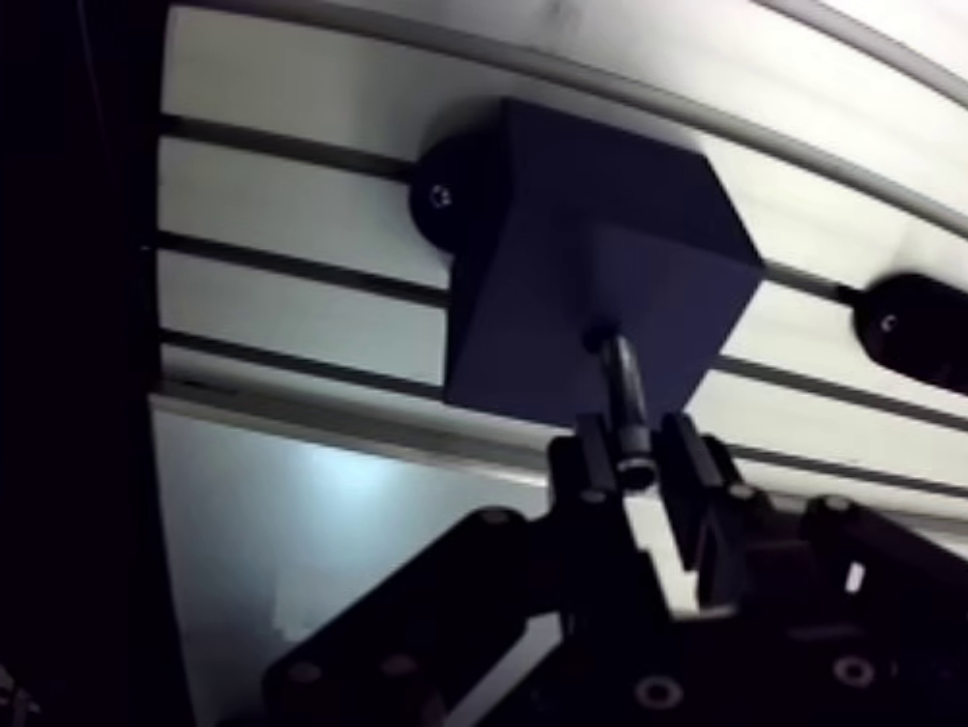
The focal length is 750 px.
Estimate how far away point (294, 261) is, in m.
0.280
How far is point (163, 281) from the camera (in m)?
0.277
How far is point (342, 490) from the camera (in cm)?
34.8
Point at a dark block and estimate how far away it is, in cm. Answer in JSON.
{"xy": [594, 236], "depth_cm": 18.9}
